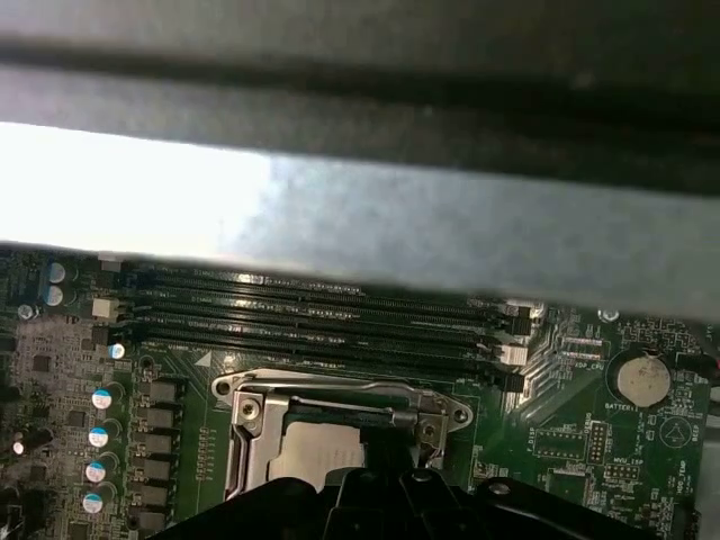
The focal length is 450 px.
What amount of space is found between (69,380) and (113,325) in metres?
0.040

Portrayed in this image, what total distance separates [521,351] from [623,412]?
0.166 feet

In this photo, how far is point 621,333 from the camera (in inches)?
6.87

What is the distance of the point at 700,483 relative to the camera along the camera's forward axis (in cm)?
18.9

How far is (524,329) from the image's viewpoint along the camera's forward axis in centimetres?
17.1

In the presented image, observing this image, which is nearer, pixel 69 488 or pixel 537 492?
pixel 537 492

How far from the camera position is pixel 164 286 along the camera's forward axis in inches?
6.94

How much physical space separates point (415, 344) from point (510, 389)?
42 millimetres

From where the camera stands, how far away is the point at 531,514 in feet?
0.327

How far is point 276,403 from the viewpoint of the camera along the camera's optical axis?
0.173m

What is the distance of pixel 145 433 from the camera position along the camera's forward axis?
179 millimetres

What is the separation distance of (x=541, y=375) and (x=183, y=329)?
0.144 m

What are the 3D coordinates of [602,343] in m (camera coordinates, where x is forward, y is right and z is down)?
(0.175, 0.096, 0.027)

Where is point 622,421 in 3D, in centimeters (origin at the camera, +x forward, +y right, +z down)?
(17.6, 10.5, 5.8)

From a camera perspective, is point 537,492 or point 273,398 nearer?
point 537,492

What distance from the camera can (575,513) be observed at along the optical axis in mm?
99

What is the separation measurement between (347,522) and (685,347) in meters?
0.158

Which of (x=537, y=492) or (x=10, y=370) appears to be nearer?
(x=537, y=492)

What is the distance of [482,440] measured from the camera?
177 millimetres

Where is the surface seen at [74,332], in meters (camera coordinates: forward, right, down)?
(0.180, -0.117, 0.023)

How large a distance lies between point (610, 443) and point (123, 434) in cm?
19.7
